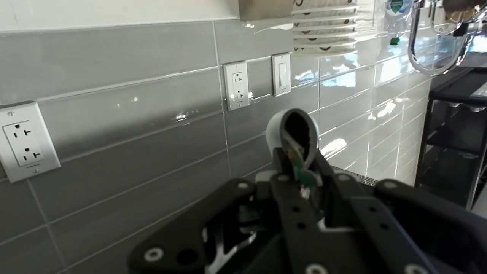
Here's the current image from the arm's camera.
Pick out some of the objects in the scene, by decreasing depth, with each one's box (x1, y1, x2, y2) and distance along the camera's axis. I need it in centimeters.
1. black metal shelf: [420, 149, 477, 207], 183.5 cm
2. black metal shelf: [430, 68, 487, 105], 171.1 cm
3. black metal shelf: [427, 106, 487, 155], 168.8 cm
4. chrome faucet: [408, 0, 487, 76], 145.4 cm
5. white light switch: [272, 53, 291, 97], 78.1 cm
6. white electrical outlet: [223, 62, 250, 111], 69.0 cm
7. white electrical outlet: [0, 102, 60, 183], 44.1 cm

